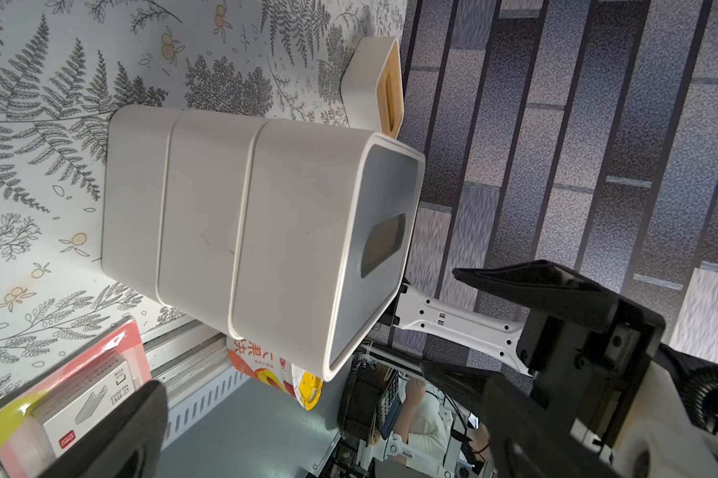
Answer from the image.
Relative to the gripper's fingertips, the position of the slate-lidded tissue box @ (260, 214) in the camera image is higher.
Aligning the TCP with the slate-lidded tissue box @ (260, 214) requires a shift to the left.
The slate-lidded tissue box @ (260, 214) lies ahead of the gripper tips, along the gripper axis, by 8.5cm.
